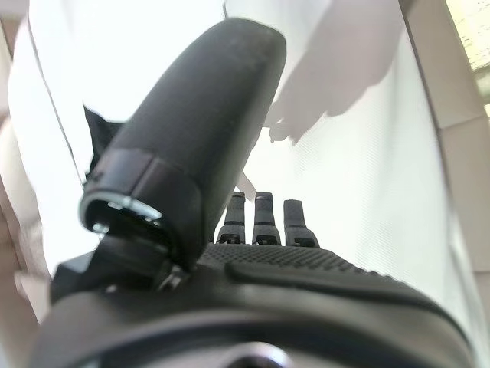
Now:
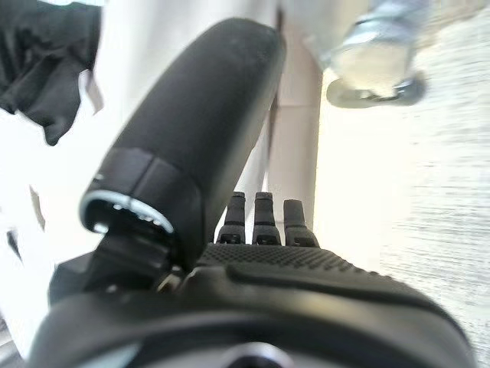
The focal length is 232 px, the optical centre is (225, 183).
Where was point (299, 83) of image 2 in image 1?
[468, 96]
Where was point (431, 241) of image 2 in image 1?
out of view
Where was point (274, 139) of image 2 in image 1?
[456, 172]
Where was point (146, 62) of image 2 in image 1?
[304, 137]
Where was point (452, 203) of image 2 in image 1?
out of view
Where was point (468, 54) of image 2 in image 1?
out of view
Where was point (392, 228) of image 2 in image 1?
out of view
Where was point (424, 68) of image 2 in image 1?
out of view
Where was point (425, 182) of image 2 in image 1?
out of view
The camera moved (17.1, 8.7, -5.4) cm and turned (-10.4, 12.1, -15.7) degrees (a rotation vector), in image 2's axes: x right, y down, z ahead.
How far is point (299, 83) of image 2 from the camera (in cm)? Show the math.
In image 1: (468, 96)
Lens distortion: small
Without the rotation = (468, 96) rotated by (10.4, -12.1, 15.7) degrees = (409, 122)
Parallax in x = 409 - 299 = 110 px
Pixels from centre = 409 - 225 = 184 px
Depth = (focal length * move right - pixels from centre * move ahead) / parallax = (232 * 17.1 - 184 * (-5.4)) / 110 = (3967.2 - (-993.6)) / 110 = 4960.8 / 110 = 45.1 cm
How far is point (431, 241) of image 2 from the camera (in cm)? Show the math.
In image 1: out of view, so can't triangulate
Depth ~ 56.9 cm
